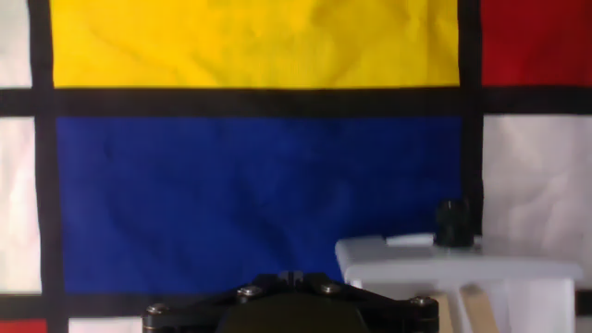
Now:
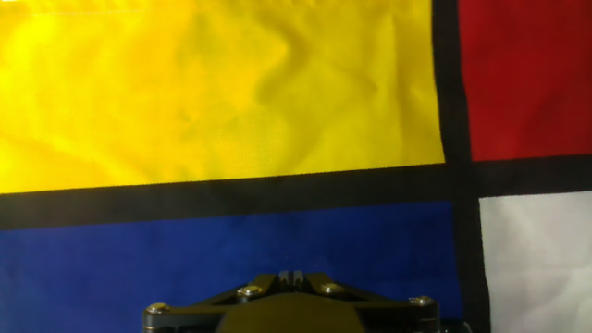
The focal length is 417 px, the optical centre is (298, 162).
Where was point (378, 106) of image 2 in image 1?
[411, 35]
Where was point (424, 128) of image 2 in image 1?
[446, 55]
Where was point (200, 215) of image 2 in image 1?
[259, 115]
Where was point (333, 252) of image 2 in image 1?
[363, 151]
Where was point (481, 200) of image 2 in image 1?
[485, 117]
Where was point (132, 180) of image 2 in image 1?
[205, 83]
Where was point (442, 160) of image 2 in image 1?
[457, 83]
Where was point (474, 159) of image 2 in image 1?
[483, 84]
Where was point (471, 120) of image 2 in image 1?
[485, 52]
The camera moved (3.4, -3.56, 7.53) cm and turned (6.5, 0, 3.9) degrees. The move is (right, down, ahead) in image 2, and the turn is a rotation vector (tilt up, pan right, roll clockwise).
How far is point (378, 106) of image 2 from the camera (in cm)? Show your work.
In image 1: (411, 35)
Lens distortion: small
Without the rotation = (411, 35) rotated by (-6.5, 0, -3.9) degrees = (401, 78)
Shift in y = 78 - 106 = -28 px
Pixels from centre = 78 - 162 = -84 px
Depth = (focal length * move down - pixels from centre * move ahead) / shift = (417 * (-3.56) - (-84) * 7.53) / (-28) = (-1484.52 - (-632.52)) / (-28) = -852 / (-28) = 30.4 cm
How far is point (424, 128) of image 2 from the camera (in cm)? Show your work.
In image 1: (446, 55)
Lens distortion: small
Without the rotation = (446, 55) rotated by (-6.5, 0, -3.9) degrees = (437, 95)
Shift in y = 95 - 128 = -33 px
Pixels from centre = 95 - 162 = -67 px
Depth = (focal length * move down - pixels from centre * move ahead) / shift = (417 * (-3.56) - (-67) * 7.53) / (-33) = (-1484.52 - (-504.51)) / (-33) = -980.01 / (-33) = 29.7 cm
